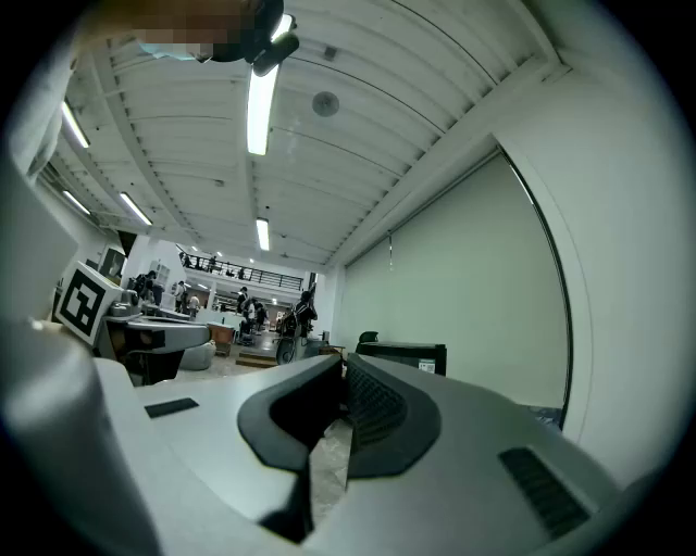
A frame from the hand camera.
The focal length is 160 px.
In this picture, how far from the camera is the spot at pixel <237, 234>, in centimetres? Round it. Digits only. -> 331
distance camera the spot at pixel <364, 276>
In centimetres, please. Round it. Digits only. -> 291
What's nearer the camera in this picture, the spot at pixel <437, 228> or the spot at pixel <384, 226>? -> spot at pixel <437, 228>
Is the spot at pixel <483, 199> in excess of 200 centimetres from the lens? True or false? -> False
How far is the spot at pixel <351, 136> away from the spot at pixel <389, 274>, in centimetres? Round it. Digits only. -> 174
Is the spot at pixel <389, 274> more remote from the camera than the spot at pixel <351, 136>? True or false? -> True
